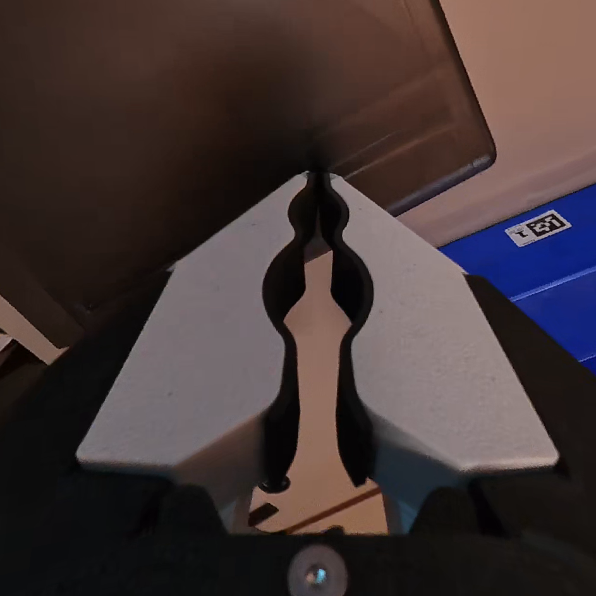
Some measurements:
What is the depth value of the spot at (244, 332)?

about 8.4 cm

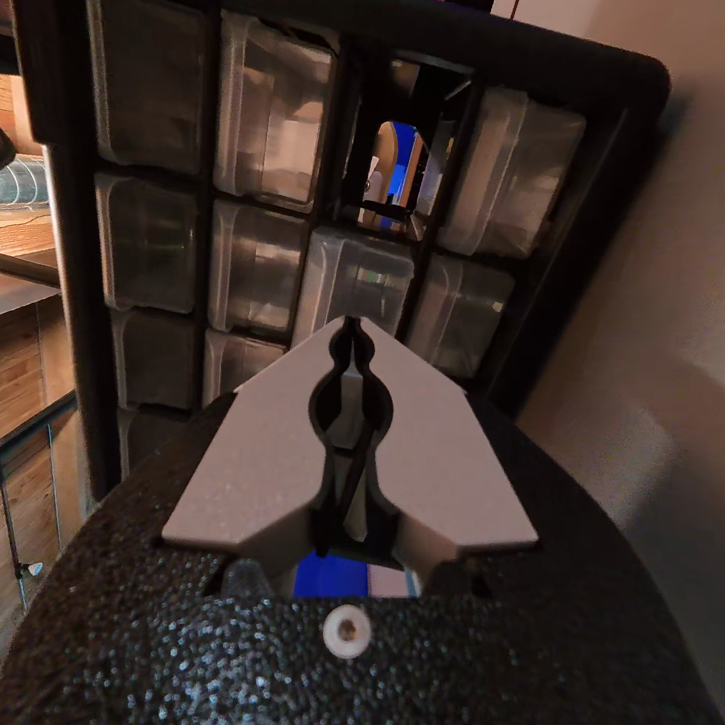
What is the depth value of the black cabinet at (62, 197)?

about 14.9 cm

